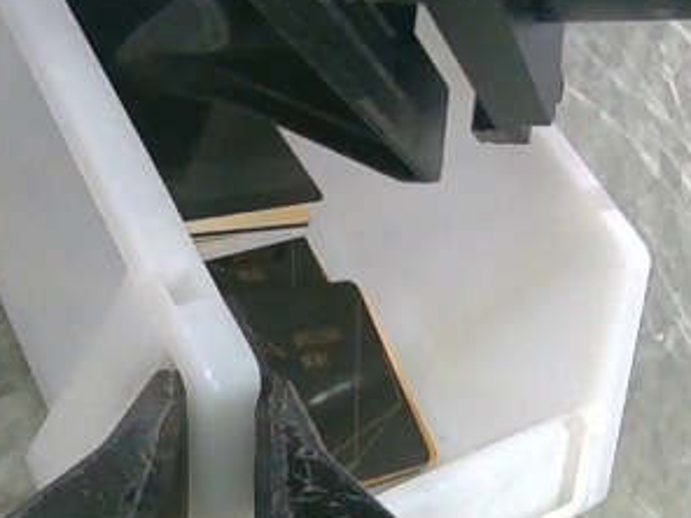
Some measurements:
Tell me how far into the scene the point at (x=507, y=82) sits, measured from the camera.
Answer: About 6.1 inches.
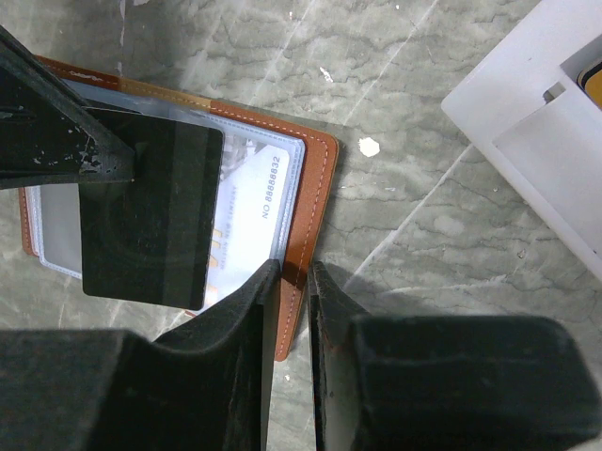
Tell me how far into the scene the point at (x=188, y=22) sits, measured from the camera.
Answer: About 5.7 inches.
